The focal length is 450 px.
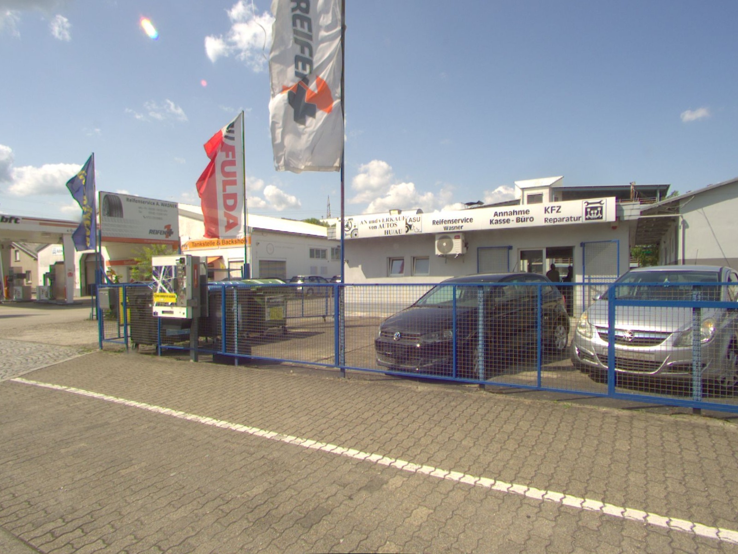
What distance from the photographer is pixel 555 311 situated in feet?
16.1

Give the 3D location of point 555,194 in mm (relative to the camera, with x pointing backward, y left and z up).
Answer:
(-74229, -30161, 12764)

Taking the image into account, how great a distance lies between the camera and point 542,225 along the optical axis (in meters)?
13.2

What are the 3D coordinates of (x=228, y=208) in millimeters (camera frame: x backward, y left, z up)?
(-13115, 4097, 1914)

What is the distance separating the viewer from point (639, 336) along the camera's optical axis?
178 inches

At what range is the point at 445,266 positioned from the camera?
50.5 feet

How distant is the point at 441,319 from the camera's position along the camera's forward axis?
551 cm

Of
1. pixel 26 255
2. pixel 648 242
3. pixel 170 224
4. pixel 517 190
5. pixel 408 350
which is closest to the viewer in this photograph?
pixel 408 350

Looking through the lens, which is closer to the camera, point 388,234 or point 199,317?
point 199,317

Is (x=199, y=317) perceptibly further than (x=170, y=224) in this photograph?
No

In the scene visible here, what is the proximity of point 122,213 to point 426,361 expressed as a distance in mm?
7573

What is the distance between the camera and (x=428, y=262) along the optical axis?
1590cm

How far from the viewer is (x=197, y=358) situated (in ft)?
26.4

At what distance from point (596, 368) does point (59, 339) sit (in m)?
11.7

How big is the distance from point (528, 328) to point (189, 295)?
5333mm

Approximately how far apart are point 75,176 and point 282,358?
45.6 ft

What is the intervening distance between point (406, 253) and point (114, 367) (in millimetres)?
10629

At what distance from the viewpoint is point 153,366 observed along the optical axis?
714 centimetres

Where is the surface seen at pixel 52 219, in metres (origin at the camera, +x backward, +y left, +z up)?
(-26.56, 18.84, 3.30)

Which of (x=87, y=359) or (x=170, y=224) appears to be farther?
(x=170, y=224)

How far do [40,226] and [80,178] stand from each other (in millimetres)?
12082

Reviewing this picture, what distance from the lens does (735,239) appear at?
27.0 meters

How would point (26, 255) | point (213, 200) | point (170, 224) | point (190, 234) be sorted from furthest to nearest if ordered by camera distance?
point (26, 255), point (190, 234), point (213, 200), point (170, 224)
